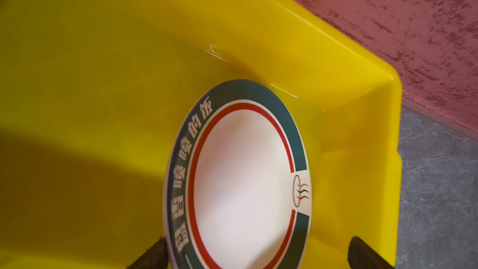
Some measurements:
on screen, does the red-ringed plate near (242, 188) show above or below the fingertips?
above
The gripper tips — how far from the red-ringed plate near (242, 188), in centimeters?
6.3 cm
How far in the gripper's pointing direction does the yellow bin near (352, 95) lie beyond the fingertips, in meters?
0.146 m
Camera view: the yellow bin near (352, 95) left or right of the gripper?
right
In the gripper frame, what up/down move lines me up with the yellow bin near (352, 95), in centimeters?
up: 4.1 cm
